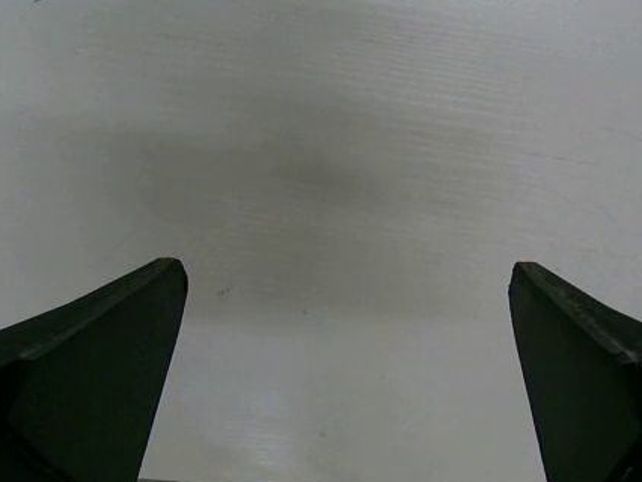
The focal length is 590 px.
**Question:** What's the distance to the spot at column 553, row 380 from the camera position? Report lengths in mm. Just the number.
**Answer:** 113

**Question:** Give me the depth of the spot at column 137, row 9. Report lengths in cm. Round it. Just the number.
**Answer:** 21

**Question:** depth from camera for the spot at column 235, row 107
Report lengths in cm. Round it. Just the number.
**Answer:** 22

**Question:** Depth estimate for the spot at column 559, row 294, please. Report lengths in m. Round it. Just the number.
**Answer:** 0.11

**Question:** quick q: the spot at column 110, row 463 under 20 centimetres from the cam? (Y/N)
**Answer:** Y

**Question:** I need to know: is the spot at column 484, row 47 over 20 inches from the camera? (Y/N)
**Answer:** N

